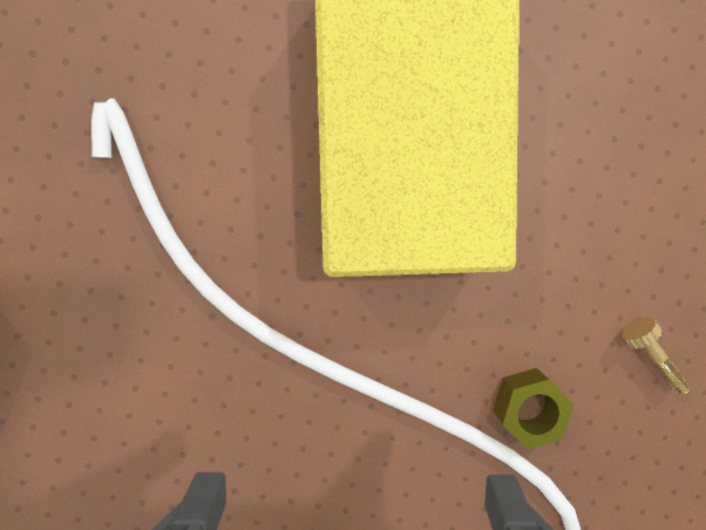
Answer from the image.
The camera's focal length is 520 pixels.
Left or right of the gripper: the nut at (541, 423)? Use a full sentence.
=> With respect to the fingers, the nut at (541, 423) is located on the right.
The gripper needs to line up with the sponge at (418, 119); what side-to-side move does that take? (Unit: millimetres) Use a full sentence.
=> The arm's lateral step to align the jaws with the sponge at (418, 119) is 20mm right.
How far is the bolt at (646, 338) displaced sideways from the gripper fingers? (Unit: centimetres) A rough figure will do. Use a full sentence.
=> The left/right displacement of the bolt at (646, 338) relative to the tool tip is 11cm right.
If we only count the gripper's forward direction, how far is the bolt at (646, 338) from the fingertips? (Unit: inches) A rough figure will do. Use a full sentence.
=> The fingertips would draw even with the bolt at (646, 338) after a forward move of 3in.
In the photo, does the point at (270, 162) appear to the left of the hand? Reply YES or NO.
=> YES
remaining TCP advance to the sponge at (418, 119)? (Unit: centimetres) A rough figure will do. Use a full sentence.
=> In the gripper's forward direction, the gap from the tips to the sponge at (418, 119) measures 6cm.
